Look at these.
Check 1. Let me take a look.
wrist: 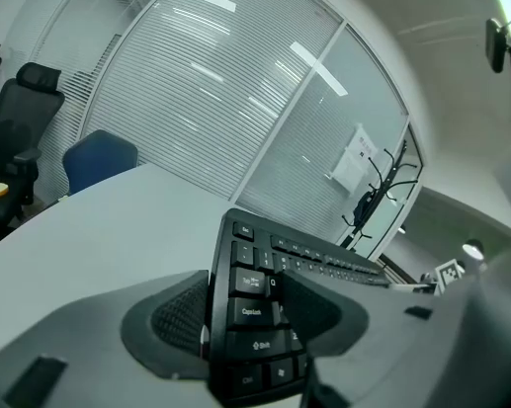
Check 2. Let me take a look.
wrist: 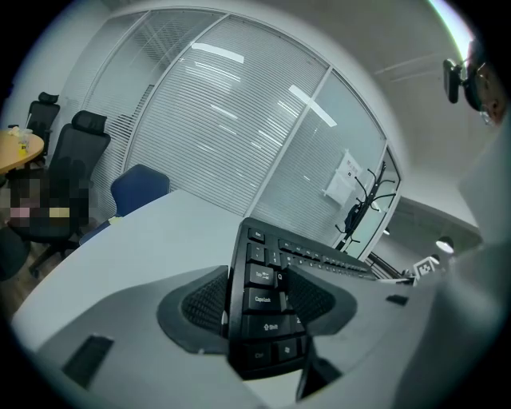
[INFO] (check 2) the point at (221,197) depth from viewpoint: 86 cm
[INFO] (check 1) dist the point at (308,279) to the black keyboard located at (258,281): 4 cm
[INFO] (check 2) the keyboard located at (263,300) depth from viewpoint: 8 cm
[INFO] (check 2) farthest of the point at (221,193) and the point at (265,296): the point at (221,193)
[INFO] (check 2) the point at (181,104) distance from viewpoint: 60 cm
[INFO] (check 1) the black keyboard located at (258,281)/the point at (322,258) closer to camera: the black keyboard located at (258,281)
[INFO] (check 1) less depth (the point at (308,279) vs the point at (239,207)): the point at (308,279)
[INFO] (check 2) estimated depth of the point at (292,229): 106 cm
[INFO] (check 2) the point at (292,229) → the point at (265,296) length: 104 cm
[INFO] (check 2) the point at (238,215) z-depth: 87 cm
